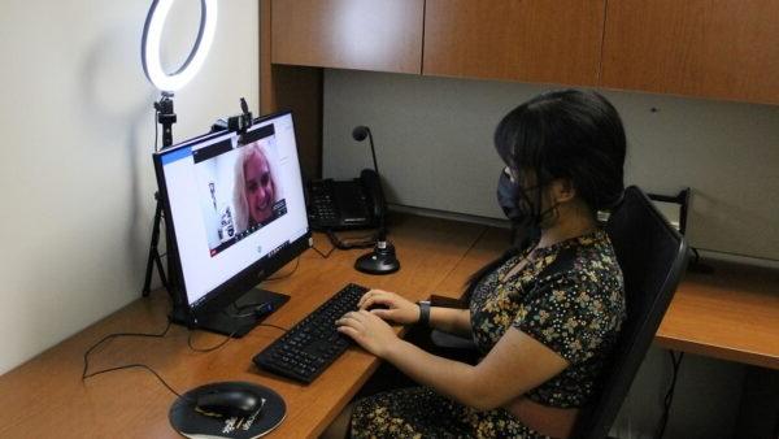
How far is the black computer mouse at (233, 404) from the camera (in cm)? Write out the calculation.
Opposite edges: (195, 402), (263, 404)
Real span across the line of sight ≈ 11.4 cm
Apparent span = sqrt((263 - 195)^2 + (404 - 402)^2) = 68 px
Focal length ≈ 750 px
Distance from the camera = focal length * real span / apparent span = 750 * 11.4 / 68 = 125.7 cm
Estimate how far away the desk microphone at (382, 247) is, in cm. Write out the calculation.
Opposite edges: (367, 126), (370, 274)
Real span across the line of sight ≈ 38.8 cm
Apparent span = sqrt((370 - 367)^2 + (274 - 126)^2) = 148 px
Distance from the camera = focal length * real span / apparent span = 750 * 38.8 / 148 = 196.6 cm
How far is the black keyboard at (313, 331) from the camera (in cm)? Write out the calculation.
Opposite edges: (261, 371), (367, 288)
Real span across the line of sight ≈ 26.2 cm
Apparent span = sqrt((367 - 261)^2 + (371 - 288)^2) = 135 px
Distance from the camera = focal length * real span / apparent span = 750 * 26.2 / 135 = 145.6 cm
